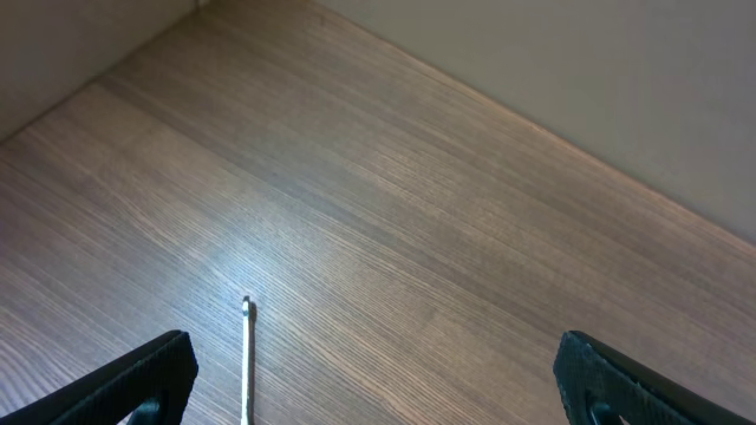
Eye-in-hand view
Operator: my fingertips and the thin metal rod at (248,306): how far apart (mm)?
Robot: Estimated at 285 mm.
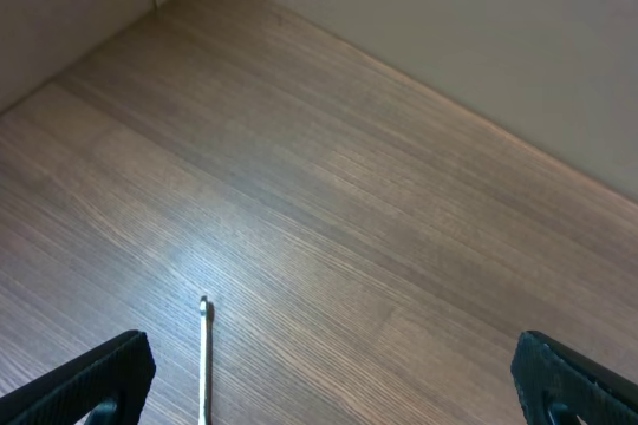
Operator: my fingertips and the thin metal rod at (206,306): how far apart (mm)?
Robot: Estimated at 285 mm.
